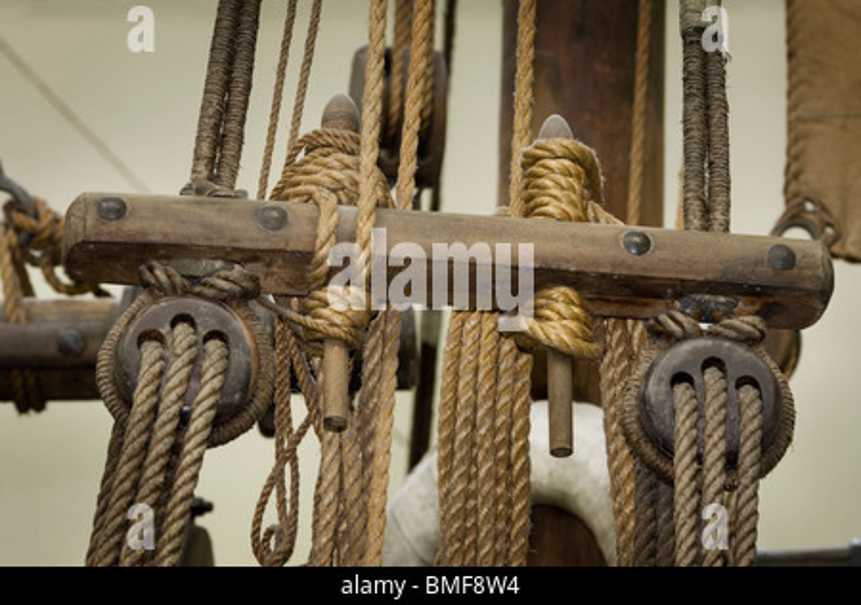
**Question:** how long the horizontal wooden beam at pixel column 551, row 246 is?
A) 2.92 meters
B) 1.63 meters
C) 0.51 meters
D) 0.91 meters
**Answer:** D)

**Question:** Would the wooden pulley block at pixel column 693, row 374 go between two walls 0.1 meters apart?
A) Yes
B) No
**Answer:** B)

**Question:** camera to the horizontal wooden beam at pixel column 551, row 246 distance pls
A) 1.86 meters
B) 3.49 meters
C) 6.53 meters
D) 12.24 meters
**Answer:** A)

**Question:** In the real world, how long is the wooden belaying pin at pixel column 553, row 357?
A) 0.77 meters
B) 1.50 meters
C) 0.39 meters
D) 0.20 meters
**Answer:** C)

